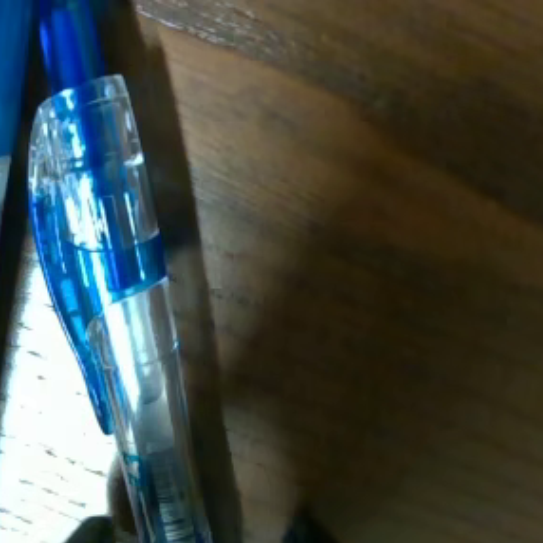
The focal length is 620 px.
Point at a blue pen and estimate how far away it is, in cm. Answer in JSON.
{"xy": [92, 198], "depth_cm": 6.5}
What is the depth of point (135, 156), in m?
0.07
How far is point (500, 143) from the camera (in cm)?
6.7
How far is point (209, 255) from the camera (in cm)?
7.7
